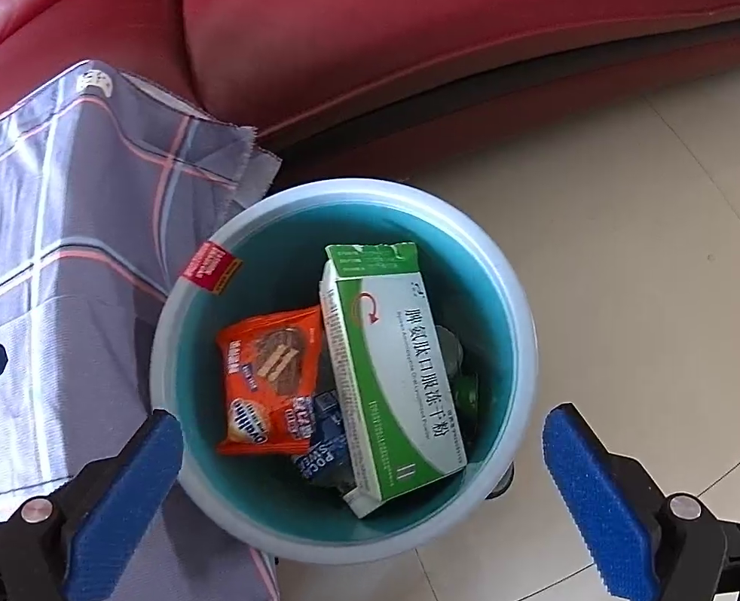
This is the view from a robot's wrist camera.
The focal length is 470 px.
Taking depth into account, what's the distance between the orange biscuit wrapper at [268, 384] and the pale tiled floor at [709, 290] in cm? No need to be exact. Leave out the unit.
73
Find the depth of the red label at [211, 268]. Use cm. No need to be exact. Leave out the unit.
30
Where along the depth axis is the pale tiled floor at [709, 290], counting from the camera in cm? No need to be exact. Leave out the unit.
63
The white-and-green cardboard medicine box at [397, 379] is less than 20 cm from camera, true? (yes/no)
no
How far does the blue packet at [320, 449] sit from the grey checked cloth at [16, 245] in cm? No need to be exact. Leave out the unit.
27
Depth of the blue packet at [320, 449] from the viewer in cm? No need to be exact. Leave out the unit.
30
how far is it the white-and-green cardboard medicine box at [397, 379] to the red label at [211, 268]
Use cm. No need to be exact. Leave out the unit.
14
